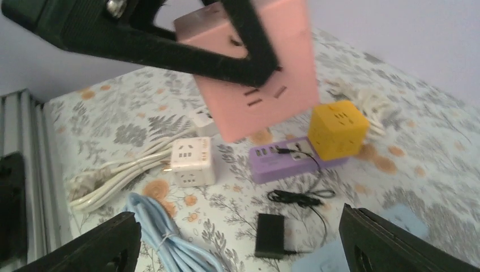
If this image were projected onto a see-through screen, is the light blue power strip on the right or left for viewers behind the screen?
left

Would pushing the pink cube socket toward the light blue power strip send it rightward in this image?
yes

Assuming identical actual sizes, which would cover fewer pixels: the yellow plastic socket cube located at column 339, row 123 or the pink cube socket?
the yellow plastic socket cube

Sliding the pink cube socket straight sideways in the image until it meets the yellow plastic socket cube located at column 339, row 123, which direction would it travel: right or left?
right

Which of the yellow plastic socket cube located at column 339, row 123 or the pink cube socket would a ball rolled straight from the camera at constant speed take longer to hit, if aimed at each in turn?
the yellow plastic socket cube

